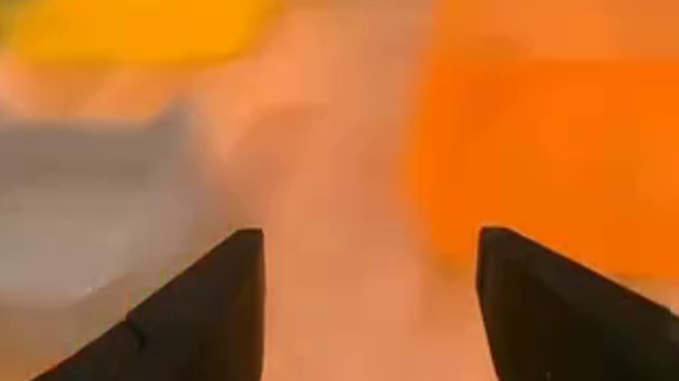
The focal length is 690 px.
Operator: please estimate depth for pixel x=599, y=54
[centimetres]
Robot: I'd say 45.2 centimetres.
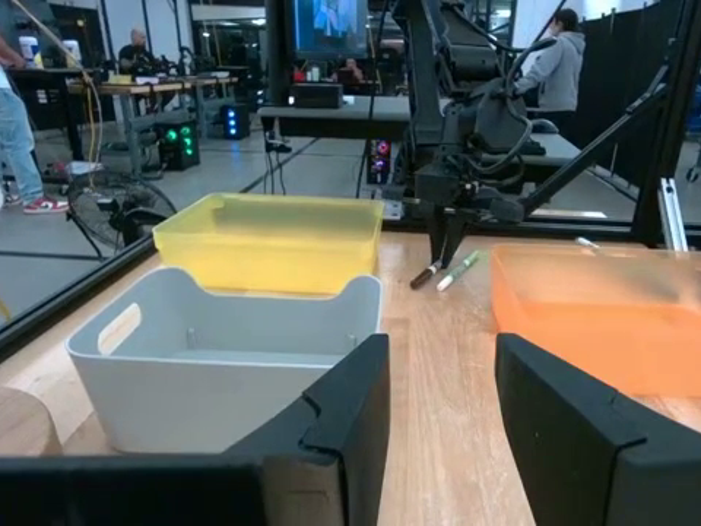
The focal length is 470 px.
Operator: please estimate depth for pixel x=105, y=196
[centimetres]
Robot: I'd say 258.3 centimetres.
